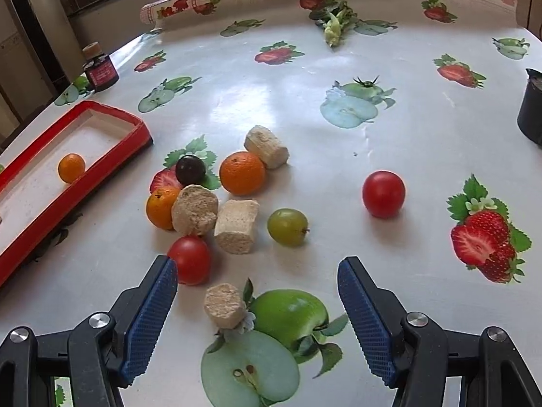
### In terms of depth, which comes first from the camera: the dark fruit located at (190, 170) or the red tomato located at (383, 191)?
The red tomato.

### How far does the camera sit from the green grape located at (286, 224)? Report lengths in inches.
About 7.7 in.

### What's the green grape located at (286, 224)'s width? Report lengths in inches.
About 1.1 in.

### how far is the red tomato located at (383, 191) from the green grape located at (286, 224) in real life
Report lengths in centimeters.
About 7.0 cm.

